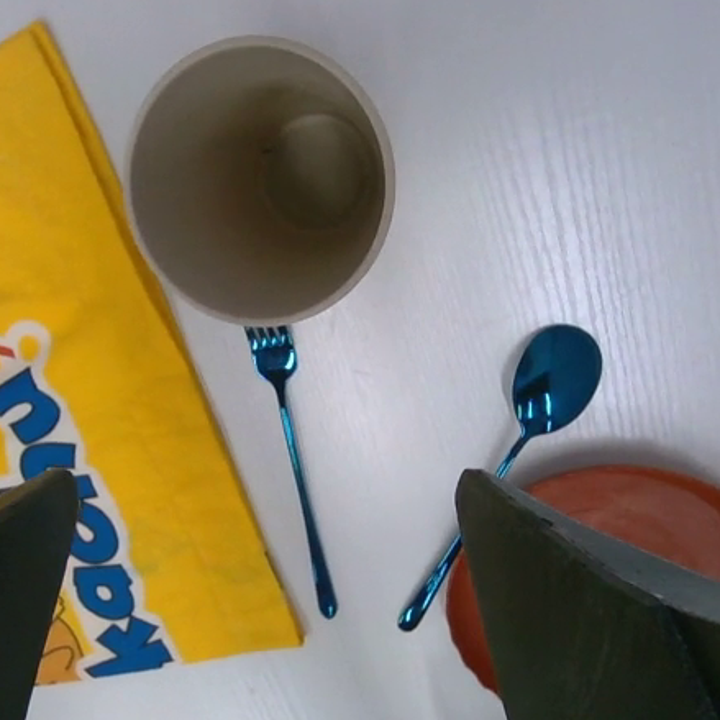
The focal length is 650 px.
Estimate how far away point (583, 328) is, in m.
0.317
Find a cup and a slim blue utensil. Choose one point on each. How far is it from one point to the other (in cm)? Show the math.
Cup: at (259, 171), depth ≈ 31.7 cm
Slim blue utensil: at (560, 368), depth ≈ 32.1 cm
Difference across the image ≈ 17.9 cm
Depth difference = 32.1 − 31.7 = 0.4 cm
Total distance = √(difference across the image² + depth difference²) = √(17.9² + 0.4²) = 17.9 cm
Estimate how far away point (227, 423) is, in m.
0.375
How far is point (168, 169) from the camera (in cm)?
22.1
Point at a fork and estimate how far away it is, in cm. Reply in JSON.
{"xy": [274, 356], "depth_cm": 35.2}
